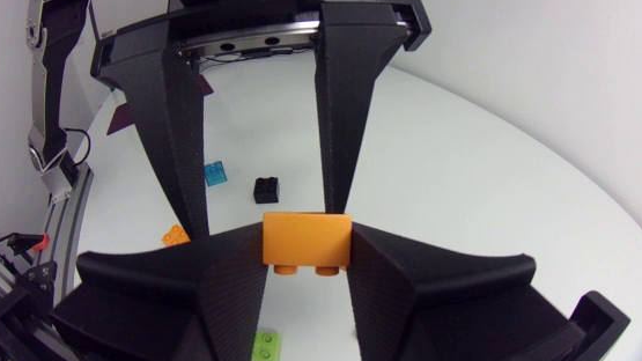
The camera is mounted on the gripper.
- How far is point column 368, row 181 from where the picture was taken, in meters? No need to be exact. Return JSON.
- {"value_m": 0.38}
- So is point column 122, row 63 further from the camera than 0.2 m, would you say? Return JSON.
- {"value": false}
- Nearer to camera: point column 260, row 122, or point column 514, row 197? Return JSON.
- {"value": "point column 514, row 197"}
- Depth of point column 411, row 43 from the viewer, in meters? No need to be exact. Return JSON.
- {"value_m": 0.11}
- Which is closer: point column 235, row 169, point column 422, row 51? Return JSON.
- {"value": "point column 235, row 169"}
